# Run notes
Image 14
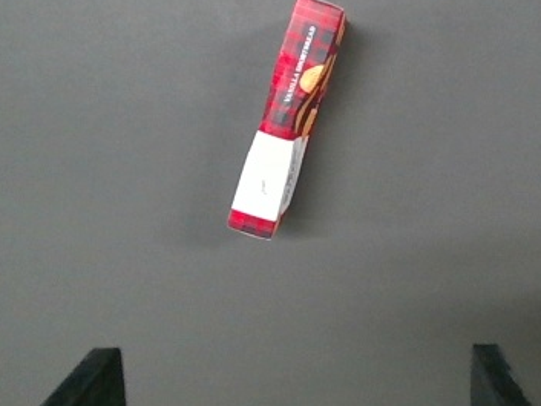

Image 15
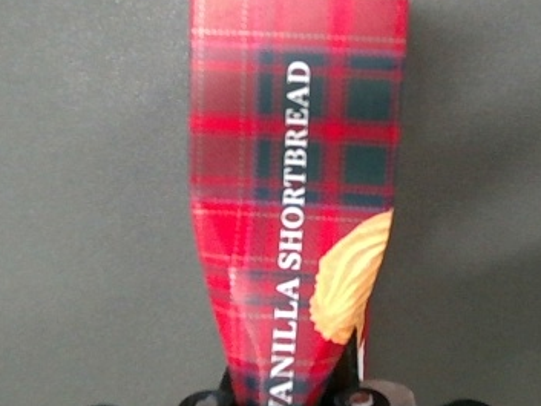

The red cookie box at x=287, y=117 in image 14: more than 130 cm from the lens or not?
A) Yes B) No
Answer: B
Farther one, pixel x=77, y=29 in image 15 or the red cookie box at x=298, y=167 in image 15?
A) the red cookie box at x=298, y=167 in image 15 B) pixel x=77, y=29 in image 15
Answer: B
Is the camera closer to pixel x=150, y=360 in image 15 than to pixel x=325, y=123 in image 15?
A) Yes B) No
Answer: B
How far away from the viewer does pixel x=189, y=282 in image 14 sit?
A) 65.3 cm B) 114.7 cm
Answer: A
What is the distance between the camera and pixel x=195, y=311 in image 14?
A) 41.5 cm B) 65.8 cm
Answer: B
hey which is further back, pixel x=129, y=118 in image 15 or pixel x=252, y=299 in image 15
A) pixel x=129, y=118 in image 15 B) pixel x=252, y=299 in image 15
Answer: A
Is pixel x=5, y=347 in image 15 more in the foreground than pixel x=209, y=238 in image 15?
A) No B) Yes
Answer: A
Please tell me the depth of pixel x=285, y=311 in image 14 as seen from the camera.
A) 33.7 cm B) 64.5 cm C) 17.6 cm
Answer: B
